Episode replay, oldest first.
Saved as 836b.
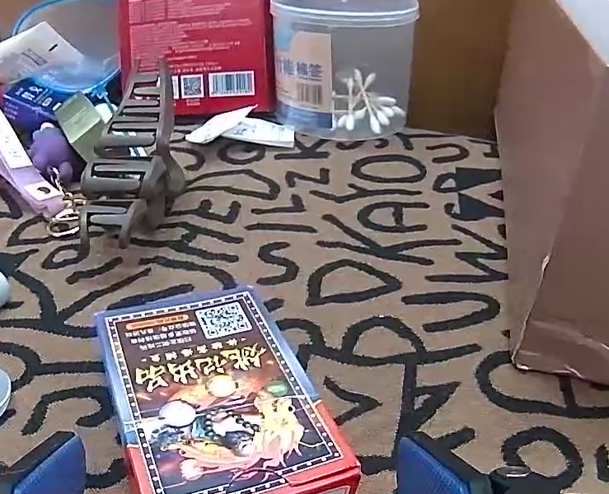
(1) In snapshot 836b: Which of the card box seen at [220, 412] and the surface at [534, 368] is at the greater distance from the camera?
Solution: the surface at [534, 368]
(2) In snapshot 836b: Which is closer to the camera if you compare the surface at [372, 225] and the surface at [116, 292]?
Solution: the surface at [116, 292]
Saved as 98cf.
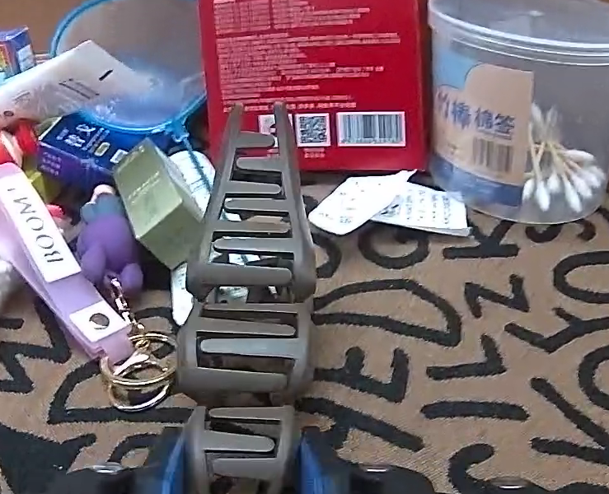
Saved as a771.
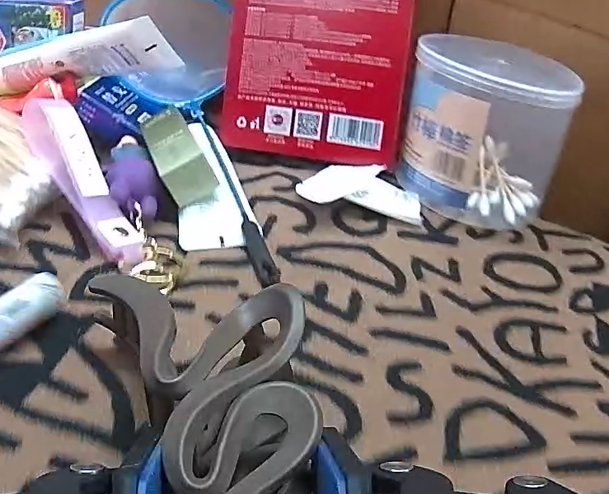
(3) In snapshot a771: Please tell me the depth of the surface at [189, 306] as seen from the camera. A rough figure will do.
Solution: 24 centimeters
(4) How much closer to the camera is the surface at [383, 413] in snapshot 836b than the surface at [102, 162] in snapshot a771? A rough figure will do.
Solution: 13 centimeters
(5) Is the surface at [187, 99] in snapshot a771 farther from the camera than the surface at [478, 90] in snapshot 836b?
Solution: no
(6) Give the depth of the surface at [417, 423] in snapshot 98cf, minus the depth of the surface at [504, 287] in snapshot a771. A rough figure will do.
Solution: -11 centimeters
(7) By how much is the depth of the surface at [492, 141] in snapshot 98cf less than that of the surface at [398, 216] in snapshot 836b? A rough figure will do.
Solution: 8 centimeters
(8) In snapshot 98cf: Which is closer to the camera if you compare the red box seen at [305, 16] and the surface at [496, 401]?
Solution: the surface at [496, 401]
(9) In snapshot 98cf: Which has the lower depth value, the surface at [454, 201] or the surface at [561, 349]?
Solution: the surface at [561, 349]
